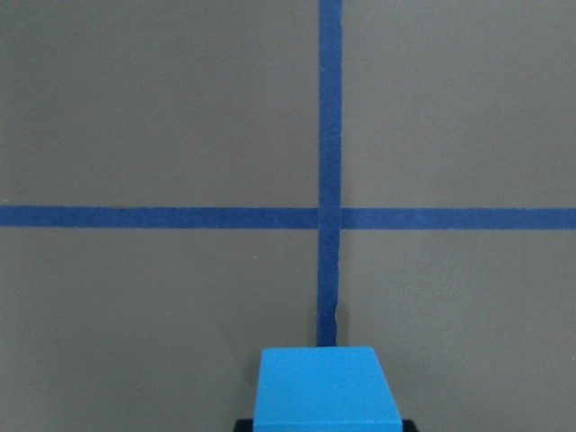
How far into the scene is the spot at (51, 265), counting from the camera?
20 centimetres
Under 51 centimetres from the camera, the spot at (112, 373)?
yes
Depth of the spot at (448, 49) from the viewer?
18 centimetres
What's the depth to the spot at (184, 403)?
21 centimetres
